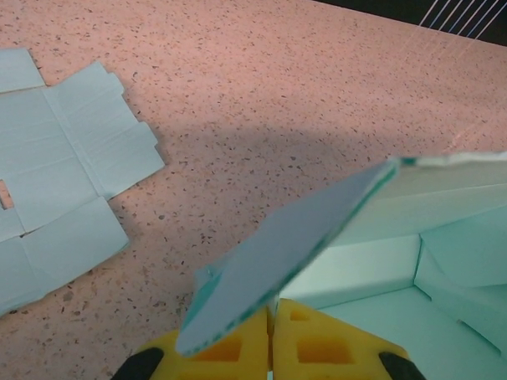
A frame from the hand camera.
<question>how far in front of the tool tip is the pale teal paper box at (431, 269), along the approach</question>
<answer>Around 9.3 cm forward.</answer>
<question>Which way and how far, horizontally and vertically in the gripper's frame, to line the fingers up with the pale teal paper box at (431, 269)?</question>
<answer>Go 9.9 cm to the right and 5.8 cm down.</answer>
